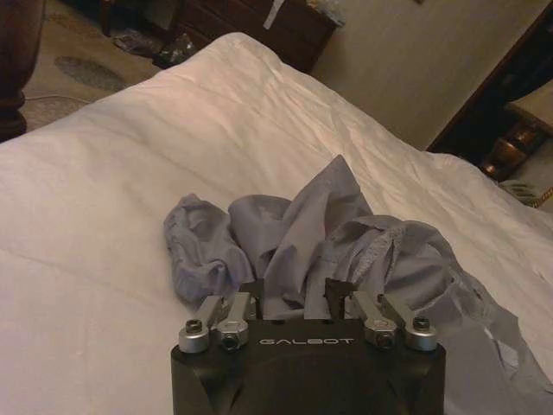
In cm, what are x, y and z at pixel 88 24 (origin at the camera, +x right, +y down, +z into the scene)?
(-140.5, -138.5, 250.3)

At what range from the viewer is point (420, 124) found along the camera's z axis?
11.778 ft

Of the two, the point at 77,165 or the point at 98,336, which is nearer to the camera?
the point at 98,336

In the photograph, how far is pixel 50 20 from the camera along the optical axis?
219.5cm

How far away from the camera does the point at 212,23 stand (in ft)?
8.816

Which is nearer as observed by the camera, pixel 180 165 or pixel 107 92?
pixel 180 165

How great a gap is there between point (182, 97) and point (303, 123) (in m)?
0.363

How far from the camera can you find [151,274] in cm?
25.9

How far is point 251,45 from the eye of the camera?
1.307 metres

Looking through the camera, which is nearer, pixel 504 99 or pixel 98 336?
pixel 98 336

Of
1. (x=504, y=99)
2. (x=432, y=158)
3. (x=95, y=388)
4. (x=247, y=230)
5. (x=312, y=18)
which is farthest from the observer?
(x=504, y=99)

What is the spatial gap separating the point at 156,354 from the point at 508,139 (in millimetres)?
2724

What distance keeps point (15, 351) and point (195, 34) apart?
3007 mm

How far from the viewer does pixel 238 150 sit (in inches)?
20.03

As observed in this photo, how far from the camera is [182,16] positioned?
8.750ft

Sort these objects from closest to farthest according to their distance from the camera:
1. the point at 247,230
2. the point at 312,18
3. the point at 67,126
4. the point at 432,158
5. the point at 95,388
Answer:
the point at 95,388 → the point at 247,230 → the point at 67,126 → the point at 432,158 → the point at 312,18

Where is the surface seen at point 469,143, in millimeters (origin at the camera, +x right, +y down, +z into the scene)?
(1918, -676, 3388)

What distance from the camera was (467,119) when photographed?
11.010ft

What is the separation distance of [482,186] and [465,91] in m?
2.576

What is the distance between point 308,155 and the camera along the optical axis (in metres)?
0.624

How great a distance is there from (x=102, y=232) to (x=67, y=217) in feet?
0.087

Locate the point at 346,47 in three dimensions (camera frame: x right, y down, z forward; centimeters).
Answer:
(65.3, -155.9, 321.6)

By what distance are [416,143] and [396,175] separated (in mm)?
3081
